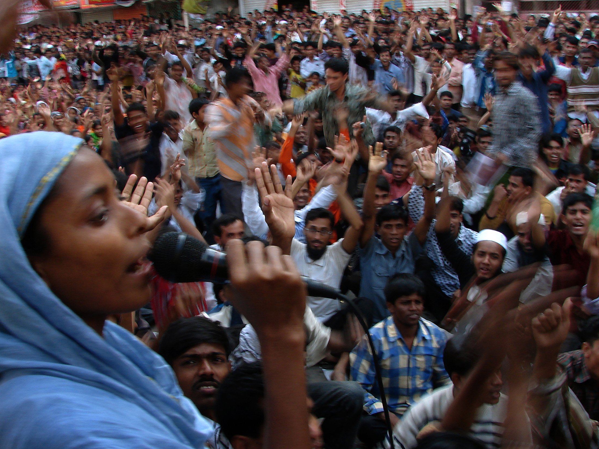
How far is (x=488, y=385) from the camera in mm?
1678

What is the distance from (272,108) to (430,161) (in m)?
3.44

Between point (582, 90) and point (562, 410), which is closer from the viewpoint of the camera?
point (562, 410)

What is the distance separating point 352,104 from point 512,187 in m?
1.78

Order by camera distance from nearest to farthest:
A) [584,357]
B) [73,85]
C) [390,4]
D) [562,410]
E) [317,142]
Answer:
[562,410] < [584,357] < [317,142] < [73,85] < [390,4]

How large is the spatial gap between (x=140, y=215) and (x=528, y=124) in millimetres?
4628

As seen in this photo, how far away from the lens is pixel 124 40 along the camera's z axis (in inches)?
727

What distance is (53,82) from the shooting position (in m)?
12.9

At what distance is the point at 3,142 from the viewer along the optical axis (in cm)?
78

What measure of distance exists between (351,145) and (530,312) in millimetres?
3376

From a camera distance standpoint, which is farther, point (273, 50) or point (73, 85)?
point (73, 85)

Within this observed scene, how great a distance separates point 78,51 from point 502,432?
1779 centimetres

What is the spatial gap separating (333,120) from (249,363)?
4.21 meters

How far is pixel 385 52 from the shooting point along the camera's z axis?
9179 mm

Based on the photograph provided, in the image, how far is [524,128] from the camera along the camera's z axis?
488 cm

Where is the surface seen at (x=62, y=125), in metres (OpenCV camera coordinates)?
(-2.84, -1.18, 6.69)

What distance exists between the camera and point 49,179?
0.76 m

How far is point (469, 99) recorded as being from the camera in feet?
28.0

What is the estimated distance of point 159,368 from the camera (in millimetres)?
951

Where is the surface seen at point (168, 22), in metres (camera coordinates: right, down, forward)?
(-5.11, -7.90, 21.87)

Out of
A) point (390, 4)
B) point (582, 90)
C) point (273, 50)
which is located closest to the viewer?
point (582, 90)

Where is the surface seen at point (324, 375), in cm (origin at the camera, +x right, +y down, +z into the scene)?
(13, 79, 295)

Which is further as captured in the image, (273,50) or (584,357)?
(273,50)
